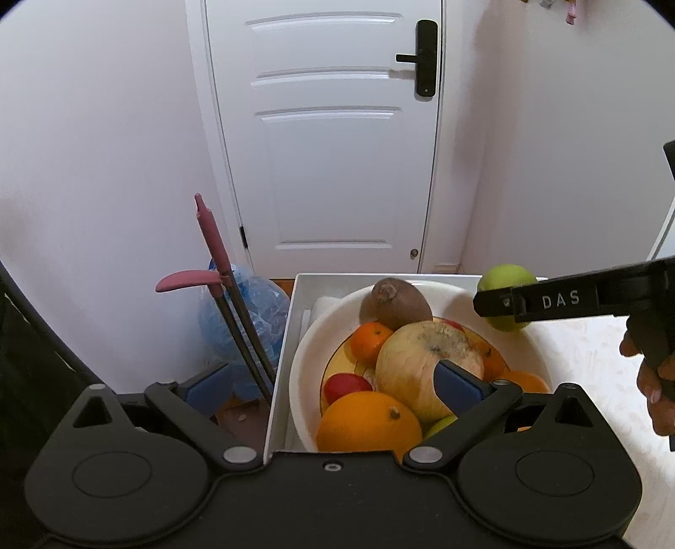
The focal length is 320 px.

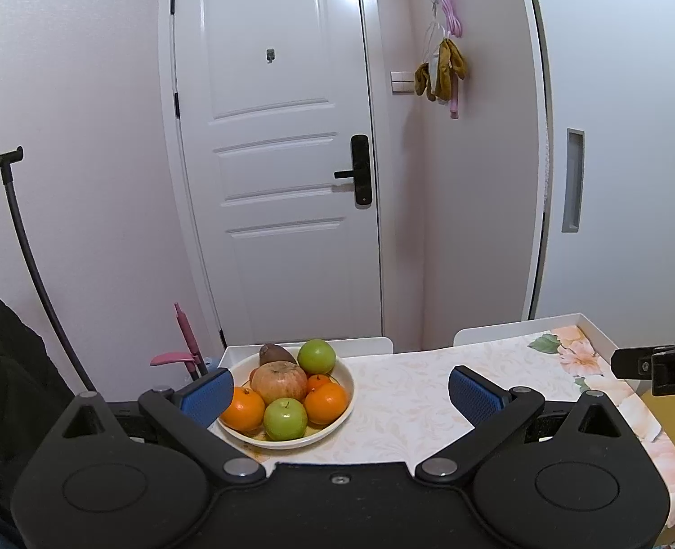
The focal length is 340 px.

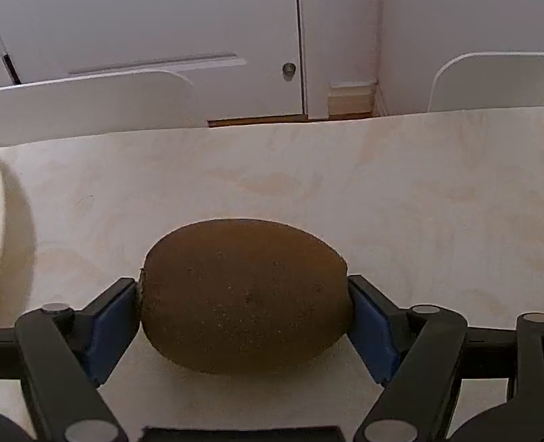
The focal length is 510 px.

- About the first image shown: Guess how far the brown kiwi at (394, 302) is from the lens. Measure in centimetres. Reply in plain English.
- Depth: 23.1 centimeters.
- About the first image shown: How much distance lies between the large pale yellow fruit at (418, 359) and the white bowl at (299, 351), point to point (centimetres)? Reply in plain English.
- Around 8.9 centimeters, point to point.
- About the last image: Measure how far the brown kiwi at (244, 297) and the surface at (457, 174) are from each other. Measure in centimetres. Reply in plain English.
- ~12.1 centimeters
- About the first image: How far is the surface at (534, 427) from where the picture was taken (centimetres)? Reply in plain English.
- Roughly 6.3 centimeters.
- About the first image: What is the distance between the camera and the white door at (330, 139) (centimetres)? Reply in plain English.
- 99.2 centimeters.
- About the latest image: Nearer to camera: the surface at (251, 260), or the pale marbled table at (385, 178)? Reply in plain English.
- The surface at (251, 260), it seems.
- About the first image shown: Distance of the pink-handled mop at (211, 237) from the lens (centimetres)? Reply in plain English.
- The camera is 36.9 centimeters from the pink-handled mop at (211, 237).
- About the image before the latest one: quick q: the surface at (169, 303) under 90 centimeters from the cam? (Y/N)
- N
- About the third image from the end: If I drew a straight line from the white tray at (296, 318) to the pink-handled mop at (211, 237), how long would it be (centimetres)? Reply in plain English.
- approx 18.5 centimeters
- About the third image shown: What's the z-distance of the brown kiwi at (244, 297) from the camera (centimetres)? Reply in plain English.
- Estimated at 12.9 centimeters.
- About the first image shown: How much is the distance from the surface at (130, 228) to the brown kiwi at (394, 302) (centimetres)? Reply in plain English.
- Looks like 68.0 centimeters.
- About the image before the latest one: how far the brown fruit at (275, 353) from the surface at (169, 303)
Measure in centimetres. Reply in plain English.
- Roughly 88.5 centimeters.
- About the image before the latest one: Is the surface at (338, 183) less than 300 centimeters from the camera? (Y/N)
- Y
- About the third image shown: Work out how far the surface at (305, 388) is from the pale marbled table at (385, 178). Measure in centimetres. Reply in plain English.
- It's about 9.4 centimeters.
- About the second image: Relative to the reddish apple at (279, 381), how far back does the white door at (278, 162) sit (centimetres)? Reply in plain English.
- 83.1 centimeters behind.
